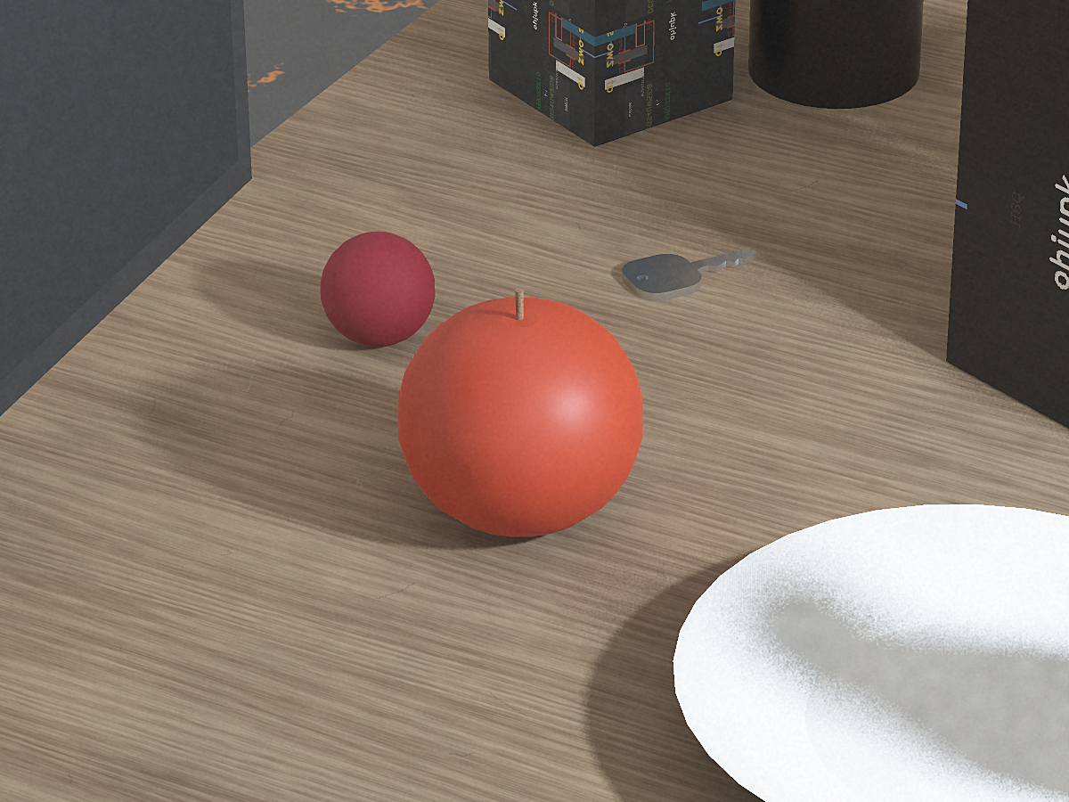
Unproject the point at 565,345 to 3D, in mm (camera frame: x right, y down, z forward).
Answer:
(10, -17, 1214)

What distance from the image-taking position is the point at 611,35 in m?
1.453

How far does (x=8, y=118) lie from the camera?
1.055 metres

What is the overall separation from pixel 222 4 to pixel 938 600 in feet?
0.939

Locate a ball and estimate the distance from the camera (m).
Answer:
(377, 289), 1.323 m

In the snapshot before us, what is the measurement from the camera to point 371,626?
120.5 cm

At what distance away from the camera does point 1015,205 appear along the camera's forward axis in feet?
4.208

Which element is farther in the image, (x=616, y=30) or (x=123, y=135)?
(x=616, y=30)

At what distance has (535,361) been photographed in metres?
1.208

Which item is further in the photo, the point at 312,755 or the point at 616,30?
the point at 616,30

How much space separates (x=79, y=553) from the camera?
124.0 cm

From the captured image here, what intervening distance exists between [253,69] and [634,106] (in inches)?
68.80

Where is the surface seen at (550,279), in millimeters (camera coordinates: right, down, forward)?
(6, -43, 1389)

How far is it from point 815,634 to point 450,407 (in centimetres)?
13.4

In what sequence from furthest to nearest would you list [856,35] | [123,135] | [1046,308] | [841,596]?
1. [856,35]
2. [1046,308]
3. [841,596]
4. [123,135]

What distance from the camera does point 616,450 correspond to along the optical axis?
3.998ft

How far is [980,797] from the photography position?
112.3cm

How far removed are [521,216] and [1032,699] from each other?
343 mm
